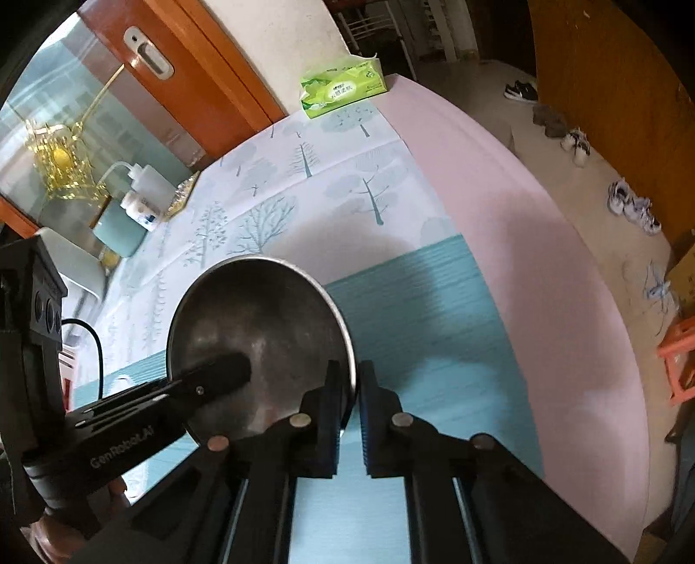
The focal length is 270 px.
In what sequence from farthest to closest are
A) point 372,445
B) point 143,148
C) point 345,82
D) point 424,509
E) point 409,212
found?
point 143,148 → point 345,82 → point 409,212 → point 372,445 → point 424,509

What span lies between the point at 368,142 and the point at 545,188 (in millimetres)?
1139

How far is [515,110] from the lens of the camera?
114.8 cm

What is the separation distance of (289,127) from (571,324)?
45.3cm

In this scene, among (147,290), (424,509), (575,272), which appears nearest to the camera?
(424,509)

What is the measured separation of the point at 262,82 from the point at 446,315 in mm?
483

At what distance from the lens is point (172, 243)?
363 millimetres

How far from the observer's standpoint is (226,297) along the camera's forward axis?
150 mm

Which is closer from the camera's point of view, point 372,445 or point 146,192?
point 372,445

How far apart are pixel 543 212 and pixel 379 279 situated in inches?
5.64

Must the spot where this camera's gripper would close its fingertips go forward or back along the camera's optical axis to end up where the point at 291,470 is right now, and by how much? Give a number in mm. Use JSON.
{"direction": "back", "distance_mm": 67}

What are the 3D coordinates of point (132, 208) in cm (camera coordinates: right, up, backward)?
(-43.2, 18.2, -37.6)

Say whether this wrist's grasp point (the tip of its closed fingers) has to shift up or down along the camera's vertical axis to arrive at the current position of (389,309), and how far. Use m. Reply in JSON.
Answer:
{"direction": "up", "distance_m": 0.029}

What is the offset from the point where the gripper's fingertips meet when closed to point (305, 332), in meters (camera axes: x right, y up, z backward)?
(-0.026, 0.017, -0.023)

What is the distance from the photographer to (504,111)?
117.5 centimetres

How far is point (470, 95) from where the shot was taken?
4.421 feet

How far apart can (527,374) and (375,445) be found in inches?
4.42

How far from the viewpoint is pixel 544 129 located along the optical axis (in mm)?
1009

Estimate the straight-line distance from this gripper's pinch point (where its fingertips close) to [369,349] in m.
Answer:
0.045

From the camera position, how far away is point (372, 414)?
86 millimetres

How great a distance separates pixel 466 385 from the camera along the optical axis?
5.51 inches

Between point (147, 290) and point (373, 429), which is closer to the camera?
point (373, 429)

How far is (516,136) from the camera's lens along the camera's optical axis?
106.6cm

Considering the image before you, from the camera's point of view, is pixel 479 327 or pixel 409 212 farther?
pixel 409 212

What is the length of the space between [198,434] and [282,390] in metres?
0.060

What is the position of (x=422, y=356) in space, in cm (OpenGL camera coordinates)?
(4.6, -3.6, -15.7)

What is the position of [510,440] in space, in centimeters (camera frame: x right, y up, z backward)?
(9.3, -8.2, -11.6)
